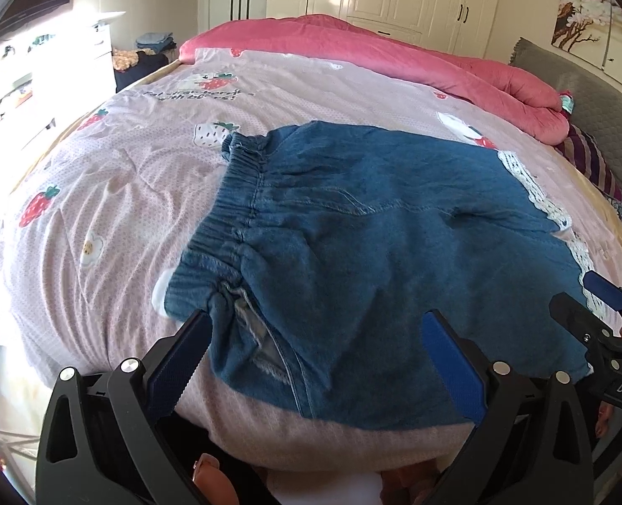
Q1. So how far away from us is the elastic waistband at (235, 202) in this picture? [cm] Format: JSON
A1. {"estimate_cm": 19.8}

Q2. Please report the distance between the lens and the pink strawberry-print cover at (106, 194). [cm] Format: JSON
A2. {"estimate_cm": 20.9}

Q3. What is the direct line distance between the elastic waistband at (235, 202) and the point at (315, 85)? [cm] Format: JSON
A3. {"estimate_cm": 40.4}

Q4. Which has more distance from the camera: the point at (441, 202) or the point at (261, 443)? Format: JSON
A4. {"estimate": "point at (441, 202)"}

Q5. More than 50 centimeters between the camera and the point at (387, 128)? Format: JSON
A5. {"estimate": false}

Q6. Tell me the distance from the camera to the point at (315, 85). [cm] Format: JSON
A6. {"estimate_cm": 45.3}

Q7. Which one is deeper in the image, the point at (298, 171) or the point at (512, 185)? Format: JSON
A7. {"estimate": "point at (512, 185)"}

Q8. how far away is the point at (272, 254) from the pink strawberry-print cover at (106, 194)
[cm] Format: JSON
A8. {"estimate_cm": 21.0}

